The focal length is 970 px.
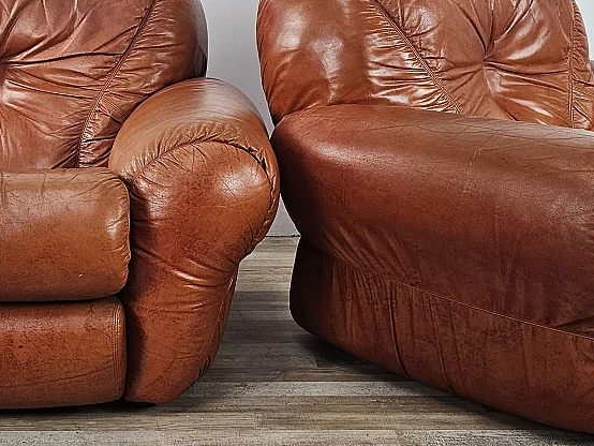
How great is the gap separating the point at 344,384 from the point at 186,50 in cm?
96

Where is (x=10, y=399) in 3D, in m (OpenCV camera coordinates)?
(-0.58, 0.36, 1.91)

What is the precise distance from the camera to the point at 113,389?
1.95 meters

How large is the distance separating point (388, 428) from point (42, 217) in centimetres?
82

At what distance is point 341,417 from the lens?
204 cm

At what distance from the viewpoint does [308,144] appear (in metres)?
2.13

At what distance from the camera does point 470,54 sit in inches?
96.7

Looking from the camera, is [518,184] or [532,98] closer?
[518,184]

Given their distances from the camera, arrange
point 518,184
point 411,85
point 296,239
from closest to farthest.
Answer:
point 518,184 < point 411,85 < point 296,239

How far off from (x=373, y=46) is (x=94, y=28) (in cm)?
72

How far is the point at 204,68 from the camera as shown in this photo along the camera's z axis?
2.64 m

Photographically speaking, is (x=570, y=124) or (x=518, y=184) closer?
(x=518, y=184)

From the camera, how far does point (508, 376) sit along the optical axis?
1.93 metres

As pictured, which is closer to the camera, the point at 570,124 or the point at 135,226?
the point at 135,226

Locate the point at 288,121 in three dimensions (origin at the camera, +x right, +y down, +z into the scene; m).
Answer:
(-0.02, -0.24, 2.26)

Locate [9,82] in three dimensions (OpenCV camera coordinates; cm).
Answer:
(-74, -36, 246)

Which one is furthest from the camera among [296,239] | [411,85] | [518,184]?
[296,239]

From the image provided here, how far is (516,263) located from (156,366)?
739 millimetres

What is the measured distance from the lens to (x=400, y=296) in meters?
2.06

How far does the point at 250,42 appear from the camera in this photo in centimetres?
330

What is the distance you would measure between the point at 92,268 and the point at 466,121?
32.6 inches

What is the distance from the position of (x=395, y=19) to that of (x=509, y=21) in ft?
1.28

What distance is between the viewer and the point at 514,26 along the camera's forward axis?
8.44 ft
